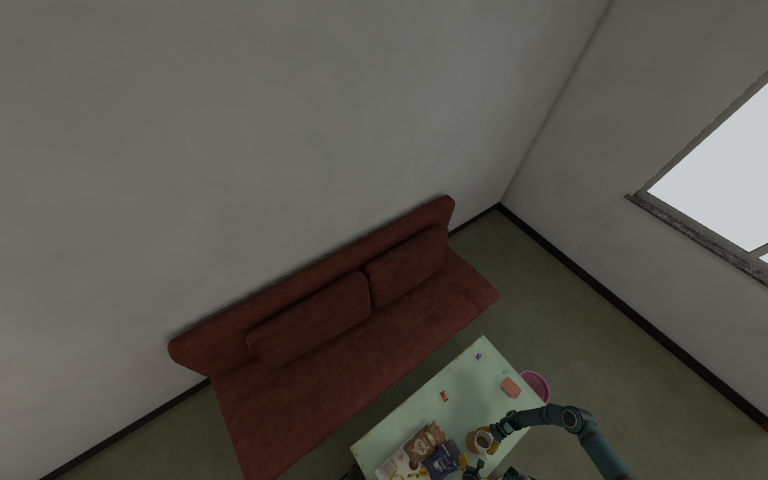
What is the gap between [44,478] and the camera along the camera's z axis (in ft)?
4.902

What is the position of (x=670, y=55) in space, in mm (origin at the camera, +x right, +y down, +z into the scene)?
(1515, -976, 1490)

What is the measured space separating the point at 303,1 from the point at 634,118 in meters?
2.007

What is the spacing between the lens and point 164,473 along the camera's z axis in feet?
5.254

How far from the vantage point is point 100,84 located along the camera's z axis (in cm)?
62.4

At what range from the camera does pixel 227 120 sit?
82.9 centimetres

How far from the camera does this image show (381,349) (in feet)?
5.648

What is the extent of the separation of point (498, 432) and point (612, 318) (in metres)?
1.625

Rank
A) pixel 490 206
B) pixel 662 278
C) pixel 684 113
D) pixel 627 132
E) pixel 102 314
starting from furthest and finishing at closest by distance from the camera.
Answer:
1. pixel 490 206
2. pixel 662 278
3. pixel 627 132
4. pixel 684 113
5. pixel 102 314

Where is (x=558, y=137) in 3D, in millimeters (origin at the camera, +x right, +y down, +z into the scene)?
(1323, -777, 2136)

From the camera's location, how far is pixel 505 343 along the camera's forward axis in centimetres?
213.8

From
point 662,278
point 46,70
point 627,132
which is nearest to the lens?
point 46,70

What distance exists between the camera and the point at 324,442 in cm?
172.4

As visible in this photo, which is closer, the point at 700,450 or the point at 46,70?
the point at 46,70

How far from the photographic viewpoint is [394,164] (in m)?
1.443

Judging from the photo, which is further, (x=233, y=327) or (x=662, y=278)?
(x=662, y=278)

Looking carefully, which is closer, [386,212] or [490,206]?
[386,212]

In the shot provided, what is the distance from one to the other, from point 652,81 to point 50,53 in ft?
8.074

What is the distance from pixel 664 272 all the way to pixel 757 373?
77.3 cm

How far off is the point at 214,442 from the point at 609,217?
3.060 metres

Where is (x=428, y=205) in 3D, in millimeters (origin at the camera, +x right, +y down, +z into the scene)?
(295, -229, 1868)

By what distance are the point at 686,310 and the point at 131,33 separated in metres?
3.114

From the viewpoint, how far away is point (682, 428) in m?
1.871
